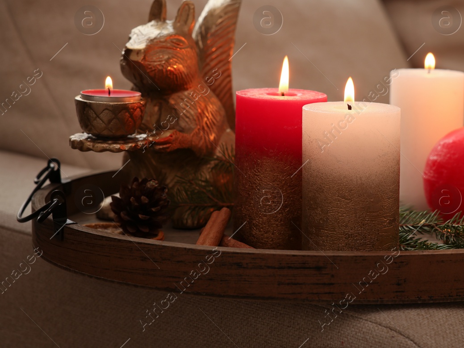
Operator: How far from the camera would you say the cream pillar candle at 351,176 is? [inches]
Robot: Approximately 26.6 inches.
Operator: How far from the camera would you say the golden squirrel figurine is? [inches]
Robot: Approximately 30.7 inches.
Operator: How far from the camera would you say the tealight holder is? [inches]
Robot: Approximately 27.6 inches.
